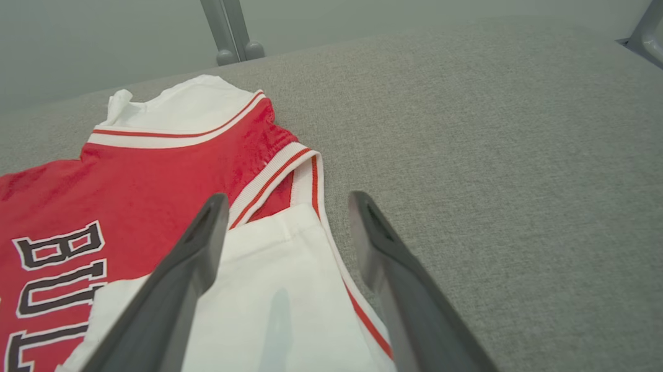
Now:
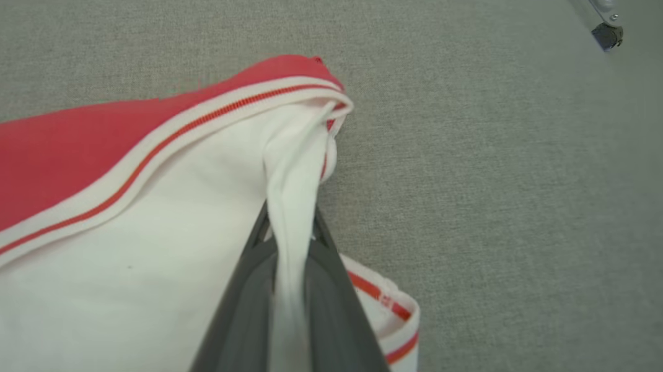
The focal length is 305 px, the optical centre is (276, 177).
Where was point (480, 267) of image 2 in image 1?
out of view
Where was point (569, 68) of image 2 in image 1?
out of view
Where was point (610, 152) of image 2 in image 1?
out of view
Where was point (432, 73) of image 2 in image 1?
[573, 146]
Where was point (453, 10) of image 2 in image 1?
[568, 92]
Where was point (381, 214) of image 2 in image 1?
[578, 281]
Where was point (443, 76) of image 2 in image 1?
[585, 148]
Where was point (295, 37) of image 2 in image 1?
[433, 127]
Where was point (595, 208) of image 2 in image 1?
out of view
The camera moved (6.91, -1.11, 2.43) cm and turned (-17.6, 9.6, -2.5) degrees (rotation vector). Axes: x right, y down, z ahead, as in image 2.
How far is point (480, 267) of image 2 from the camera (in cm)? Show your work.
Match in image 1: out of view, so can't triangulate
Estimated depth ~ 14.5 cm
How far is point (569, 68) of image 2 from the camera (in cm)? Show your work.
Match in image 1: out of view, so can't triangulate
Estimated depth ~ 19.3 cm
